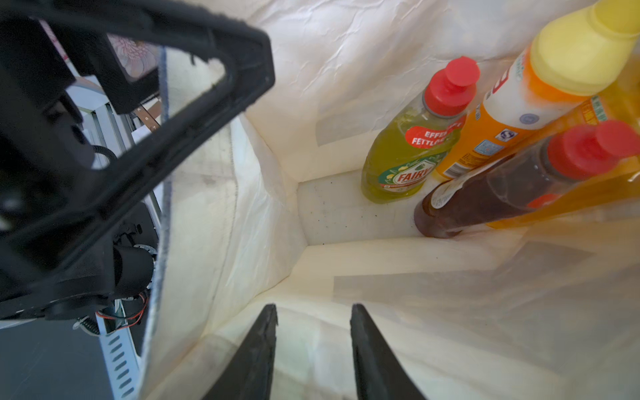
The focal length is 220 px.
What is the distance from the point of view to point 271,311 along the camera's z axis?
88 mm

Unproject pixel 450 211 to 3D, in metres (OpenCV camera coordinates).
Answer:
(0.141, 0.019, 0.228)

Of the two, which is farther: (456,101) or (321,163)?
(321,163)

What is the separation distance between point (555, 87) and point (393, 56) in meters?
0.110

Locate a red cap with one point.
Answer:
(581,152)

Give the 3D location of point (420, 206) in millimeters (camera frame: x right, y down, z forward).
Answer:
(143, 18, 296)

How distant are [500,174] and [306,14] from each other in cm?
17.9

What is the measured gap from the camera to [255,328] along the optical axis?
7.9cm

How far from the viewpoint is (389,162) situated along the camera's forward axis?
0.220m

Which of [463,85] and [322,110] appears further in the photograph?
[322,110]

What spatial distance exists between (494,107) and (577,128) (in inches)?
2.63

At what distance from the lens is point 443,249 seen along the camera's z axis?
0.276 metres

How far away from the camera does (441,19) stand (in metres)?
0.172

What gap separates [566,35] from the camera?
142 millimetres

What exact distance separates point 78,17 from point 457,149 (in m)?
0.295

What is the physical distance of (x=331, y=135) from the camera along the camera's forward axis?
25.3 centimetres

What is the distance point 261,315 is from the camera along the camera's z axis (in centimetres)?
8.6

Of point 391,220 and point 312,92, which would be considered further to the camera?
point 391,220
